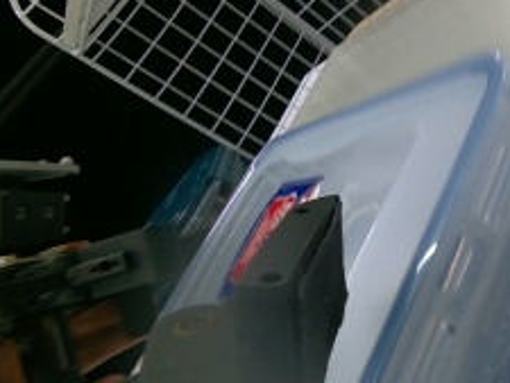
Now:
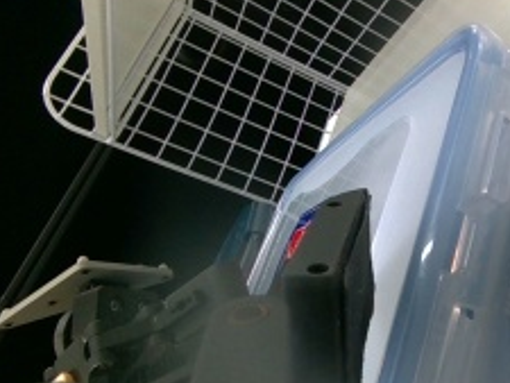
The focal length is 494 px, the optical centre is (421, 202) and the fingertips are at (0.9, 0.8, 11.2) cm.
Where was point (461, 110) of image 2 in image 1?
[476, 137]
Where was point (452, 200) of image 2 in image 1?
[455, 223]
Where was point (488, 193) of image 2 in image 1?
[489, 222]
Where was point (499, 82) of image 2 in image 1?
out of view
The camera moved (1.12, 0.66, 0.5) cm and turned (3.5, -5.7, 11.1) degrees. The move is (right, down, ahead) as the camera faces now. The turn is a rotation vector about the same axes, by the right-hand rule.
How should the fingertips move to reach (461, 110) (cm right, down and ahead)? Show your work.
In image 1: (476, 137)
Lens distortion: small
Corrected for the turn = (476, 137) rotated by (-3.5, 5.7, -11.1) degrees = (515, 152)
Shift in x = 515 - 461 = 54 px
Pixels from centre = 515 - 421 = 94 px
Depth = (focal length * move right - pixels from centre * move ahead) / shift = (494 * 1.12 - 94 * 0.5) / 54 = (553.28 - 47) / 54 = 506.28 / 54 = 9.4 cm
Right of the camera = (x - centre x) * depth / focal length = (461 - 421) * 9.4 / 494 = 0.8 cm
Down from the camera = (y - centre y) * depth / focal length = (110 - 202) * 9.4 / 494 = -1.8 cm
Offset = (right, down, depth) - fingertips = (0.8, -1.8, 9.4) - (0.9, 0.8, 11.2) = (-0.1, -2.6, -1.8) cm
Would closing now pinch that exact spot? no
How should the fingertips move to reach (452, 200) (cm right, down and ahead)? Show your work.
In image 1: (455, 223)
Lens distortion: small
Corrected for the turn = (455, 223) rotated by (-3.5, 5.7, -11.1) degrees = (511, 242)
Shift in x = 511 - 452 = 59 px
Pixels from centre = 511 - 421 = 90 px
Depth = (focal length * move right - pixels from centre * move ahead) / shift = (494 * 1.12 - 90 * 0.5) / 59 = (553.28 - 45) / 59 = 508.28 / 59 = 8.6 cm
Right of the camera = (x - centre x) * depth / focal length = (452 - 421) * 8.6 / 494 = 0.5 cm
Down from the camera = (y - centre y) * depth / focal length = (200 - 202) * 8.6 / 494 = 0.0 cm
Offset = (right, down, depth) - fingertips = (0.5, 0.0, 8.6) - (0.9, 0.8, 11.2) = (-0.4, -0.8, -2.6) cm
Would closing now pinch that exact spot? maybe
